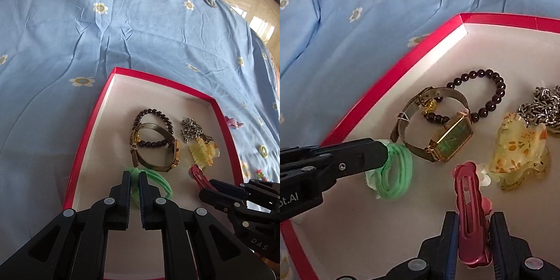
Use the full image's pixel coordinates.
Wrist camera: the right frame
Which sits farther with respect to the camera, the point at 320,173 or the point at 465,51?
the point at 465,51

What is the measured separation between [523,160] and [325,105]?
250mm

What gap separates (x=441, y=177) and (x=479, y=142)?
35mm

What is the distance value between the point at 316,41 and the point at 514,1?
566mm

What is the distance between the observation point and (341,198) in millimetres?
191

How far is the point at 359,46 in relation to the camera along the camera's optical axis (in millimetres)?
391

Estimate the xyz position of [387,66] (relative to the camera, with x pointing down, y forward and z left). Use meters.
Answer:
(-0.087, 0.273, 0.041)

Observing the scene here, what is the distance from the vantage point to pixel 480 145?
6.27 inches

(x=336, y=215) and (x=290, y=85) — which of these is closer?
(x=336, y=215)

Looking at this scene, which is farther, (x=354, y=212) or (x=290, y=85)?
(x=290, y=85)

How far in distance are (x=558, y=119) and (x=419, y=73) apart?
0.150 metres

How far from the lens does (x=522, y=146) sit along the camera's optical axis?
4.67 inches

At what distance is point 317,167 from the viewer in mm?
126

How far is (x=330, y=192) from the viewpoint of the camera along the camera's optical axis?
8.01 inches

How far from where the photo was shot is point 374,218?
0.535 feet

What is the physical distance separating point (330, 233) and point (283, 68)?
0.618 metres

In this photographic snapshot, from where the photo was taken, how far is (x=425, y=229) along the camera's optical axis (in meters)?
0.140

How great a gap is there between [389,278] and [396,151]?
108mm

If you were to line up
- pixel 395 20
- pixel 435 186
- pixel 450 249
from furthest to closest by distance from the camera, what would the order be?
pixel 395 20 > pixel 435 186 > pixel 450 249

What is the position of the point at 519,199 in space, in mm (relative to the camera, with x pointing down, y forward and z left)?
(34, 124, -56)

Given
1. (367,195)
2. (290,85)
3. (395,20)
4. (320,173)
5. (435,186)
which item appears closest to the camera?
(320,173)

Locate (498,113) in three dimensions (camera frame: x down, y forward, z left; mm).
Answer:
(-20, 168, -58)

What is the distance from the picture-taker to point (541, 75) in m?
0.171
